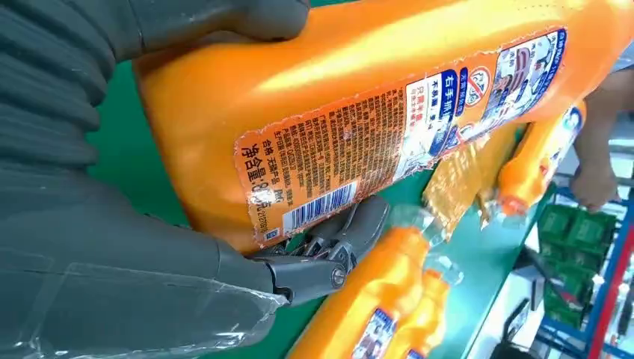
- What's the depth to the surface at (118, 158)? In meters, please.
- Approx. 0.194m.
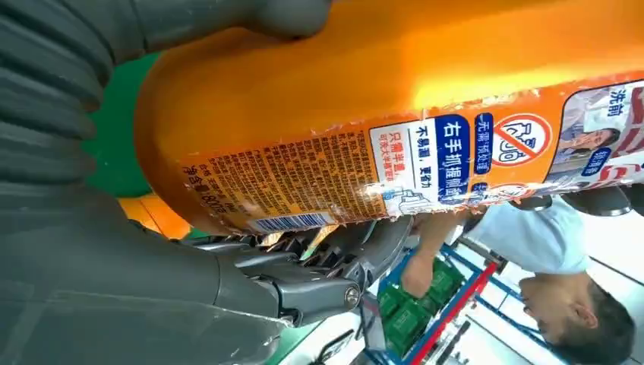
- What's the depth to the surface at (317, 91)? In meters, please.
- Approx. 0.093m.
